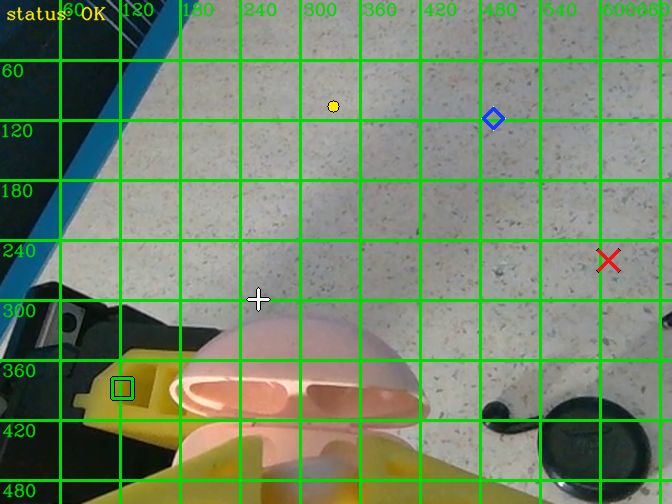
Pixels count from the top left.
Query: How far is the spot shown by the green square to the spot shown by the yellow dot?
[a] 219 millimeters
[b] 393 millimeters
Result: b
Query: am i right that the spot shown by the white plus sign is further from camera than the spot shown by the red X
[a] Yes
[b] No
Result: a
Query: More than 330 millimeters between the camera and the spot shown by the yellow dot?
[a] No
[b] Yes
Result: b
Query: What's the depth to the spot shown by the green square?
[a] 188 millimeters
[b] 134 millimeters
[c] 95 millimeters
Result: b
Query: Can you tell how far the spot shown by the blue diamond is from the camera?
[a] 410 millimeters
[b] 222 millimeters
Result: a
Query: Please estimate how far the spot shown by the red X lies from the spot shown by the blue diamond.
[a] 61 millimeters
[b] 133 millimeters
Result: b
